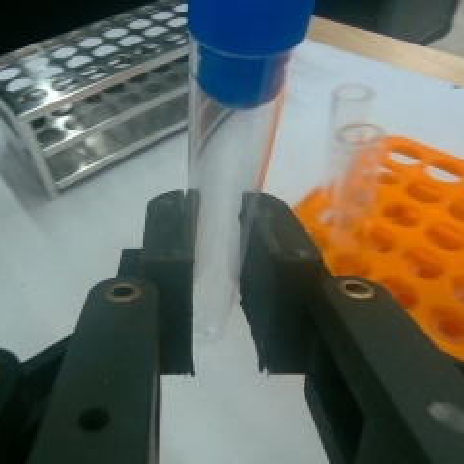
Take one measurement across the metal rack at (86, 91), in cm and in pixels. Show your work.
Real size ≈ 11.2 cm
Opposite edges: (76, 32), (123, 157)
Size in pixels = √((123 − 76)² + (157 − 32)²) = 134 px
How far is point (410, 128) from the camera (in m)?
0.337
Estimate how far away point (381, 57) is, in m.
0.465
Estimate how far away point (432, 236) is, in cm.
20.2
